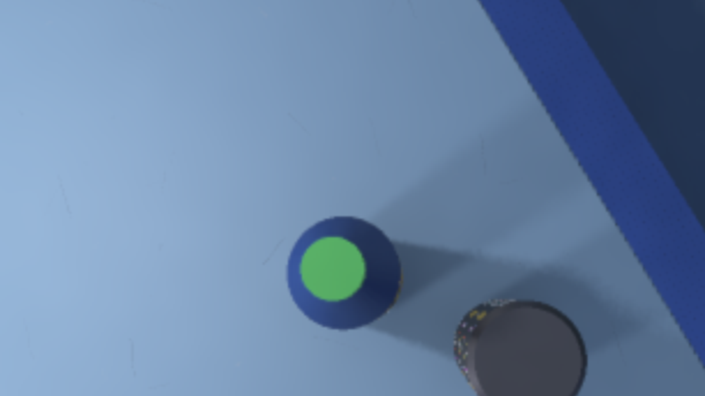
Camera-to-can seen at (521, 358) range? Reply in plain English. Answer: The can seen at (521, 358) lies at roughly 380 mm from the camera.
Estimate how far pixel (385, 189) lies from the can seen at (521, 358) in the physical scene. Reply in plain English. Answer: The can seen at (521, 358) and pixel (385, 189) are 183 mm apart.
In three-dimensional space, how far apart are the bottle seen at (344, 272) and pixel (457, 178)? Reply in plain English. Answer: The bottle seen at (344, 272) and pixel (457, 178) sit about 207 mm from each other.
Find the real distance, not the image one, between pixel (427, 219) and pixel (574, 284). Reply in plain English. Answer: The 3D distance between pixel (427, 219) and pixel (574, 284) comes to 115 mm.
camera to pixel (457, 178) distance pls
Reply in plain English. Answer: The distance from the camera to pixel (457, 178) is 520 mm.
Compute the depth of the bottle seen at (344, 272) in camera coordinates. Reply in plain English. Answer: The distance between the lens and the bottle seen at (344, 272) is 335 mm.
